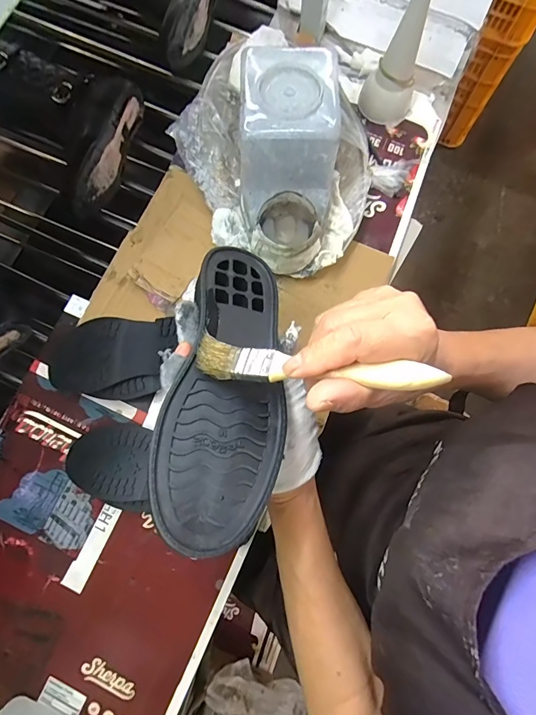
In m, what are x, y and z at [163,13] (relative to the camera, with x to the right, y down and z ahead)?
(-0.167, -0.547, 0.611)

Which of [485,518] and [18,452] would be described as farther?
[18,452]

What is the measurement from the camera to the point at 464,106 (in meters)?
1.274

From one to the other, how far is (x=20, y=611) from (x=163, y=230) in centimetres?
46.7

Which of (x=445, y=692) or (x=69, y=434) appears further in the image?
(x=69, y=434)

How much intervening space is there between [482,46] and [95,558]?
146.1 cm

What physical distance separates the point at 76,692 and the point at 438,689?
15.94 inches

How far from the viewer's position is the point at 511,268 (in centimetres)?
134.4

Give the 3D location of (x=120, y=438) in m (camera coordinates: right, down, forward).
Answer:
(-0.164, 0.090, 0.427)

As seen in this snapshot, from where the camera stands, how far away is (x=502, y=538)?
0.633ft

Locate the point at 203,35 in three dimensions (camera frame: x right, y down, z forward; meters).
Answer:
(-0.102, -0.512, 0.611)

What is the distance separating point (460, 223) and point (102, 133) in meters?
1.264

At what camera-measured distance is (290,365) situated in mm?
217

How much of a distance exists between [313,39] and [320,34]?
12mm

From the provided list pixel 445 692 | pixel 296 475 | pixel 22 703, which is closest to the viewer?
pixel 445 692

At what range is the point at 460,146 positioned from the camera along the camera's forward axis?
142.2 centimetres

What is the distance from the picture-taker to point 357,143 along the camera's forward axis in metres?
0.487

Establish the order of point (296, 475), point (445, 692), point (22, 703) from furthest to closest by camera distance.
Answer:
1. point (22, 703)
2. point (296, 475)
3. point (445, 692)

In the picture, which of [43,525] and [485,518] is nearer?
[485,518]

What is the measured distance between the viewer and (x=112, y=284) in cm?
47.5

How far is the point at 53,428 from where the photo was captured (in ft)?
1.509

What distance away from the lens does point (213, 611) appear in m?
0.417

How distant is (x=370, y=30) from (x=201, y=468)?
722 mm
